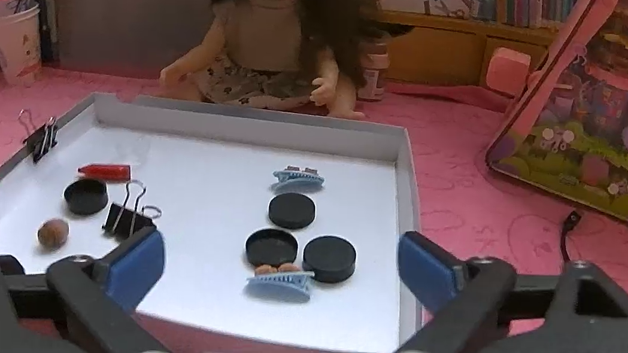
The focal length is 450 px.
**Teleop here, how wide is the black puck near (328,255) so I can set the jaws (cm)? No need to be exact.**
The span of the black puck near (328,255) from edge to edge is 3 cm.

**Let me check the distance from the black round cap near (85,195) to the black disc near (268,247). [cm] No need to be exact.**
A string stretched from the black round cap near (85,195) to the black disc near (268,247) would measure 14 cm.

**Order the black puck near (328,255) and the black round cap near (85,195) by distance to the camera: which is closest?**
Comparing the black puck near (328,255) and the black round cap near (85,195), the smaller distance from the camera belongs to the black puck.

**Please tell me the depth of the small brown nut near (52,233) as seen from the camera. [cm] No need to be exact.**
The distance from the camera to the small brown nut near (52,233) is 26 cm.

